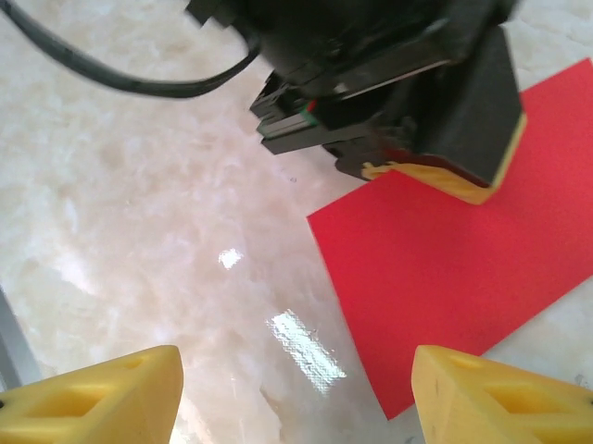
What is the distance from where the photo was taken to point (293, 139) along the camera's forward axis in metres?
0.137

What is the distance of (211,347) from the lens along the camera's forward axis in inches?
7.36

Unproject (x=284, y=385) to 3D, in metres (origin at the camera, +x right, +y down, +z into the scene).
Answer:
(-0.006, 0.077, 0.176)

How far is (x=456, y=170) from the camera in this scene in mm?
119

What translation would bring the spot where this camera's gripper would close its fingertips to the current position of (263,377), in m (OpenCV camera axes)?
(-0.017, 0.039, 0.085)

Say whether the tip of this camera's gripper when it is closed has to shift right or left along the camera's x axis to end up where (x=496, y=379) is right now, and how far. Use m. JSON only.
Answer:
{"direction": "right", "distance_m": 0.038}

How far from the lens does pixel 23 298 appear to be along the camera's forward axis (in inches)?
8.21

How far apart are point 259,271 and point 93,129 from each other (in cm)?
16.8

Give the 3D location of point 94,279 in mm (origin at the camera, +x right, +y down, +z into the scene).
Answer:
(-117, 31, 210)

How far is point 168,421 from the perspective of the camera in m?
0.085

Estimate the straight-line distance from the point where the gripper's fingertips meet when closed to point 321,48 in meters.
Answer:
0.083

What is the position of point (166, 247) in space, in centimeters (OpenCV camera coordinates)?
(-7.7, 1.3, 21.4)

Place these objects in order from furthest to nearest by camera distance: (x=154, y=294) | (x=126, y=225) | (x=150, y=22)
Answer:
(x=150, y=22) > (x=126, y=225) > (x=154, y=294)

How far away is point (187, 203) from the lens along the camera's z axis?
22.6 cm

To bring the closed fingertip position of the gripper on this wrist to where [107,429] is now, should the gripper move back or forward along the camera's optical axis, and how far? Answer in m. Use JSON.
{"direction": "back", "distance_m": 0.034}

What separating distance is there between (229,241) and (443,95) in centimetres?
13.9

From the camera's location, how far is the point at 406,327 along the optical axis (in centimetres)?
17.8

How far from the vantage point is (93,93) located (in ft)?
0.903

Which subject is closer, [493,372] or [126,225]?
[493,372]

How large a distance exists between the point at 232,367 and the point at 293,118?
0.411ft

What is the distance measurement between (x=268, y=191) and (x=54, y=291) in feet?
0.450

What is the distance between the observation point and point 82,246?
0.721 ft

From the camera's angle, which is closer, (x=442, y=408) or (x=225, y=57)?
(x=442, y=408)

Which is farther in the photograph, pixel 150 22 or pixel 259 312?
pixel 150 22

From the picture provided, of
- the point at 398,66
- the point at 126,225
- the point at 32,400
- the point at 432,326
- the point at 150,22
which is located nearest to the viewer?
the point at 32,400

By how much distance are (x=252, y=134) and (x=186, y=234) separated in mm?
80

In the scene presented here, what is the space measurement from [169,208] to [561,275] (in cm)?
22.1
